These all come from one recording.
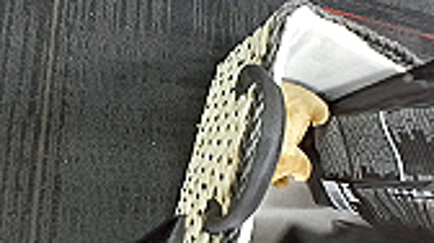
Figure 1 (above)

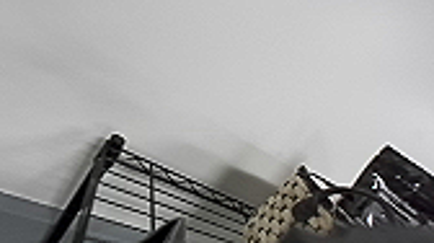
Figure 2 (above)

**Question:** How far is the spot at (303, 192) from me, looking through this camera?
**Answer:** Around 40 cm.

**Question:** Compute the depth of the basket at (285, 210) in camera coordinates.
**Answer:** Around 41 cm.

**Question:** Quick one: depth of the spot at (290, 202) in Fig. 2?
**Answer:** Around 41 cm.

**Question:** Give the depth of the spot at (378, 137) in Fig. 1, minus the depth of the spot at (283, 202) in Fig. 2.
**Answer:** -17 cm.

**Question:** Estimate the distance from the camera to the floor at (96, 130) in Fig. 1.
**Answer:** Around 31 cm.

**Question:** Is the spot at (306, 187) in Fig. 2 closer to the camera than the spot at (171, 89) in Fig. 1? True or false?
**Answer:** False.

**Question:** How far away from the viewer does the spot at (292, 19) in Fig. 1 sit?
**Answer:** Around 20 cm.

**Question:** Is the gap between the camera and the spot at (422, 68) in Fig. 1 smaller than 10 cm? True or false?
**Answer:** False.

